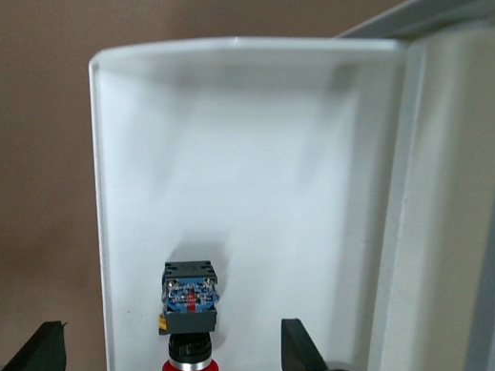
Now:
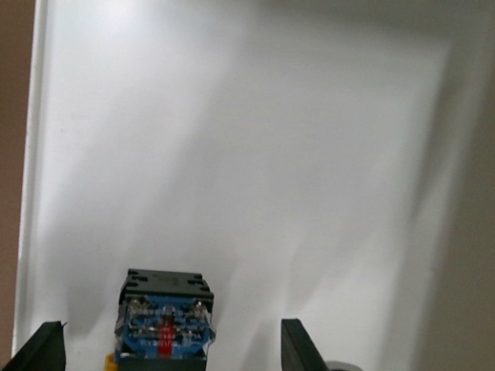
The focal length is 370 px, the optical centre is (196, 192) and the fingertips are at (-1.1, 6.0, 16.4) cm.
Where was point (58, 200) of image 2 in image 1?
[118, 226]
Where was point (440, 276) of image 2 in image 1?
[371, 243]
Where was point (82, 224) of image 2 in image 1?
[134, 238]
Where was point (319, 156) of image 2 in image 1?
[277, 179]
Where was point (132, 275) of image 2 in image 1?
[167, 266]
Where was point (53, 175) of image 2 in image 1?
[112, 212]
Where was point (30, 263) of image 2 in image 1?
[106, 264]
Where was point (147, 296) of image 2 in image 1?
[177, 279]
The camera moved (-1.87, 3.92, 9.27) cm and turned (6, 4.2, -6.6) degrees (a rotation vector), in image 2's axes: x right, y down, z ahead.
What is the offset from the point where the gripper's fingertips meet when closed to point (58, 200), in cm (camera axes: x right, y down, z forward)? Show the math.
Match in image 1: (118, 226)
Lens distortion: small
Corrected for the turn = (118, 226) rotated by (-6, -4.2, 6.6) degrees = (82, 255)
Parallax in y = 255 - 200 = 55 px
Pixels from centre = 255 - 192 = 63 px
Depth = (focal length × move down - pixels from centre × move ahead) / parallax = (370 × 3.92 - 63 × 9.27) / 55 = (1450.4 - 584.01) / 55 = 866.39 / 55 = 15.8 cm
Right of the camera = (x - centre x) × depth / focal length = (58 - 196) × 15.8 / 370 = -5.9 cm
Down from the camera = (y - centre y) × depth / focal length = (200 - 192) × 15.8 / 370 = 0.3 cm
From the fingertips = (right, down, depth) - fingertips = (-5.9, 0.3, 15.8) - (-1.1, 6.0, 16.4) = (-4.8, -5.7, -0.6) cm
Between the fingers? no
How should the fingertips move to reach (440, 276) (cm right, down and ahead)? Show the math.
Match in image 1: (371, 243)
Lens distortion: small
Corrected for the turn = (371, 243) rotated by (-6, -4.2, 6.6) degrees = (333, 299)
Parallax in x = 333 - 440 = -107 px
Pixels from centre = 333 - 196 = 137 px
Depth = (focal length × move right - pixels from centre × move ahead) / parallax = (370 × (-1.87) - 137 × 9.27) / (-107) = (-691.9 - 1269.99) / (-107) = -1961.89 / (-107) = 18.3 cm
Right of the camera = (x - centre x) × depth / focal length = (440 - 196) × 18.3 / 370 = 12.1 cm
Down from the camera = (y - centre y) × depth / focal length = (276 - 192) × 18.3 / 370 = 4.2 cm
From the fingertips = (right, down, depth) - fingertips = (12.1, 4.2, 18.3) - (-1.1, 6.0, 16.4) = (13.2, -1.8, 1.9) cm
Between the fingers? no
